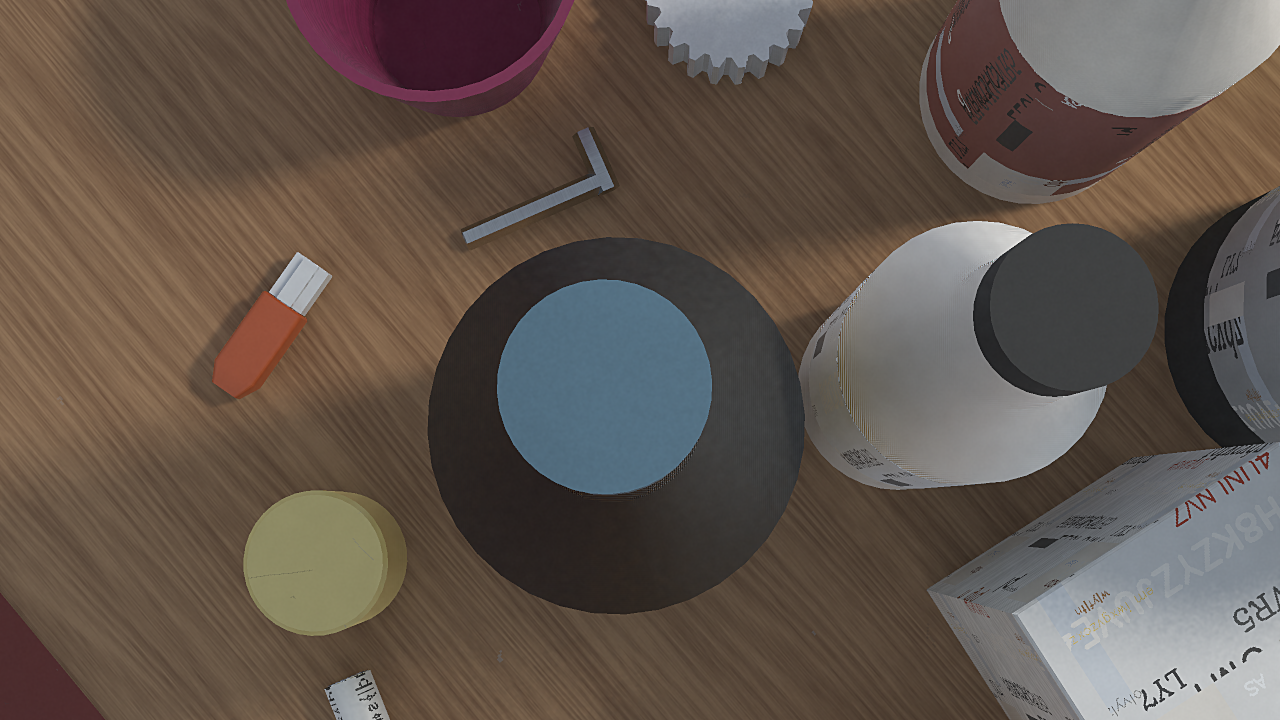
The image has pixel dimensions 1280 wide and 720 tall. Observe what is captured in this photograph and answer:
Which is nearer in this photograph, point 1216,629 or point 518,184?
point 1216,629

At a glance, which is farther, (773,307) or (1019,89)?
(773,307)

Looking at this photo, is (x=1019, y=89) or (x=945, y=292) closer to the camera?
(x=945, y=292)

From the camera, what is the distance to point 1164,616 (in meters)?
0.425

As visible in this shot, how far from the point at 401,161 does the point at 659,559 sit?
251mm

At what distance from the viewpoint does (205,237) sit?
0.564m

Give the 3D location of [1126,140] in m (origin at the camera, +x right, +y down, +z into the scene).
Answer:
(0.123, -0.055, 0.468)

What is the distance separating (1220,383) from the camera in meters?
0.518

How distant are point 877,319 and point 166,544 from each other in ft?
0.826

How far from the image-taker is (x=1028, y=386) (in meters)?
0.338

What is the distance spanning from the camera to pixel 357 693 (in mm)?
539

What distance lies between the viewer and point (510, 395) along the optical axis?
25.8 centimetres

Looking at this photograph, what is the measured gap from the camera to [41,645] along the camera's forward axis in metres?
1.149

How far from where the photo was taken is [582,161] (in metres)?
0.565

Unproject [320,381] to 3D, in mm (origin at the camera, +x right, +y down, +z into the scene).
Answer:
(-97, 7, 560)

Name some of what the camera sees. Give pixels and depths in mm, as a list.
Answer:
- bottle [975,353]: 354 mm

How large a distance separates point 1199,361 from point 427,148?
0.777 feet

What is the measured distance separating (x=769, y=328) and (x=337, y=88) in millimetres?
243
